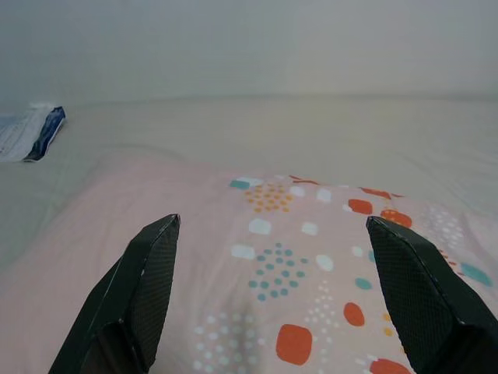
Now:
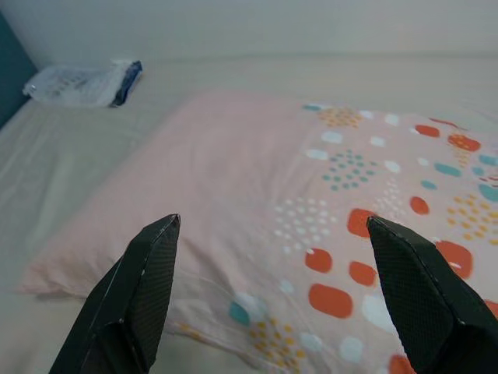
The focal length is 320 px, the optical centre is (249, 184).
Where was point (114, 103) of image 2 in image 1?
[30, 157]
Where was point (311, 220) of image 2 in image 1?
[236, 345]
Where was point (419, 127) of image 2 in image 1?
[352, 202]
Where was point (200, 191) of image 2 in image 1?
hidden
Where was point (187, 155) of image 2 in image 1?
[94, 257]
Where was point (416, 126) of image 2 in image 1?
[349, 202]
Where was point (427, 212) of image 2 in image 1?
[362, 322]
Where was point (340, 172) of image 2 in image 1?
[268, 275]
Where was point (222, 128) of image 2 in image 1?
[137, 217]
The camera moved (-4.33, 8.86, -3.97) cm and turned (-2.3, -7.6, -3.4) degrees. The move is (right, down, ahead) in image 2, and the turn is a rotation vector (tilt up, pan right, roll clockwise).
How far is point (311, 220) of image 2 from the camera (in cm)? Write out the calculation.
Match in image 1: (236, 345)
Lens distortion: small
Corrected for the turn = (236, 345) rotated by (2.3, 7.6, 3.4) degrees = (269, 330)
Disparity in y = 330 - 220 = 110 px
Pixels from centre = 330 - 184 = 146 px
Depth = (focal length * move down - pixels from centre * move ahead) / disparity = (320 * 8.86 - 146 * (-3.97)) / 110 = (2835.2 - (-579.62)) / 110 = 3414.82 / 110 = 31.0 cm
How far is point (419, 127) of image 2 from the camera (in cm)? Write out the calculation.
Match in image 1: (352, 202)
Lens distortion: small
Corrected for the turn = (352, 202) rotated by (2.3, 7.6, 3.4) degrees = (400, 197)
Disparity in y = 197 - 127 = 70 px
Pixels from centre = 197 - 184 = 13 px
Depth = (focal length * move down - pixels from centre * move ahead) / disparity = (320 * 8.86 - 13 * (-3.97)) / 70 = (2835.2 - (-51.61)) / 70 = 2886.81 / 70 = 41.2 cm
